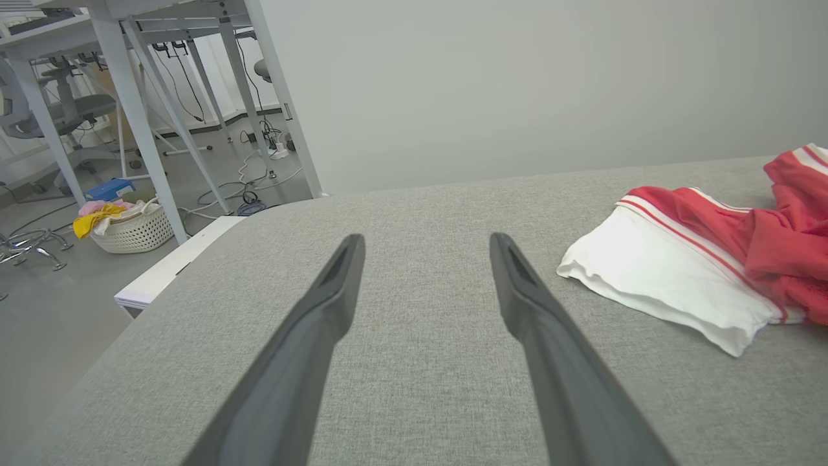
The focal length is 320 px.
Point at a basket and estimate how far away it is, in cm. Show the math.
Location: (139, 233)
Endpoints: (127, 219), (136, 252)
Size in pixels = √((136 - 127)² + (252 - 219)²) = 34 px
Real size ≈ 12.4 cm
Distance from the camera = focal length · real size / size in pixels = 320 · 12.4 / 34 = 116.7 cm
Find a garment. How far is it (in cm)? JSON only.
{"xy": [763, 244], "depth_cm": 20.5}
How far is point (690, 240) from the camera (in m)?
0.261
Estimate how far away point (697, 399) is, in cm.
16.9
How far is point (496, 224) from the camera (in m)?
0.329
